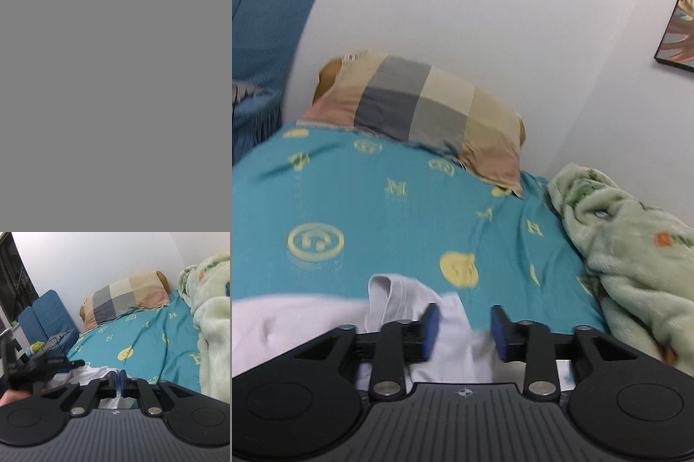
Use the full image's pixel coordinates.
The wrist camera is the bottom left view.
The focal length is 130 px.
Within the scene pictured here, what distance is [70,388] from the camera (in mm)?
80

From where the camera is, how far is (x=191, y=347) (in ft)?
1.203

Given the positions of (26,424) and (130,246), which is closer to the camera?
(26,424)

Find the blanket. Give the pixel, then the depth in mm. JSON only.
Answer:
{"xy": [220, 338], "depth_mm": 145}

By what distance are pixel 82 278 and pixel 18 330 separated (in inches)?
50.48

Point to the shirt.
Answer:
(95, 375)

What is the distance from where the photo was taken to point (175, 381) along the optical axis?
0.306 metres

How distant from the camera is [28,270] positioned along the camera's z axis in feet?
3.709

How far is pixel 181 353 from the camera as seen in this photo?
37.2cm

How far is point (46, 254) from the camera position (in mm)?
1030

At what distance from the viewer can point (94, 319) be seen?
3.322 feet

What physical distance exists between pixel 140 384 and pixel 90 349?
62.6cm

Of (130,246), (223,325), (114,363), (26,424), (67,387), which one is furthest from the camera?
(130,246)

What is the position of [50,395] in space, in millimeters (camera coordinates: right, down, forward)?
(-40, 31, 72)

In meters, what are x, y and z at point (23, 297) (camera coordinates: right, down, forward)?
(-1.280, -0.683, 1.418)

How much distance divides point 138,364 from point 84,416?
37.7 centimetres

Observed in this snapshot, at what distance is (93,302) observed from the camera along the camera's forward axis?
106.0 centimetres

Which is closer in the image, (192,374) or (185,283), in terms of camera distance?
(192,374)

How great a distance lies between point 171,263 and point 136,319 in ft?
2.501
